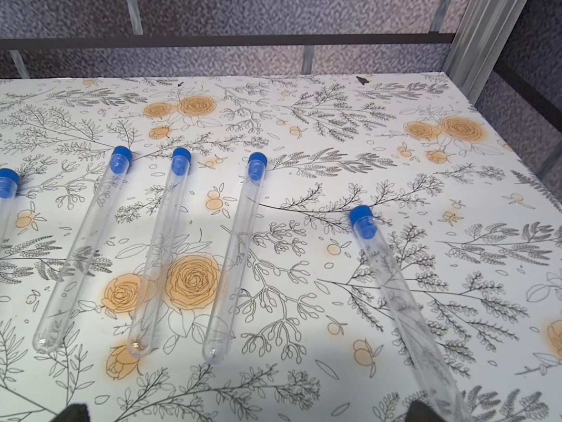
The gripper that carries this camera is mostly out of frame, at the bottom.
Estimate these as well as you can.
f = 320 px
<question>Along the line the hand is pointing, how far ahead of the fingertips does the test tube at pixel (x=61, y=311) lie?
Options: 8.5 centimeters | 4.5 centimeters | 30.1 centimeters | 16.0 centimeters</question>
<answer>8.5 centimeters</answer>
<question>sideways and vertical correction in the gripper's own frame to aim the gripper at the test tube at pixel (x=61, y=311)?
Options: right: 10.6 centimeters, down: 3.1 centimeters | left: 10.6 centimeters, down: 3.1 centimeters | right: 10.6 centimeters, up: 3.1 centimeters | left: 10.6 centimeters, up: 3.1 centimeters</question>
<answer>left: 10.6 centimeters, down: 3.1 centimeters</answer>
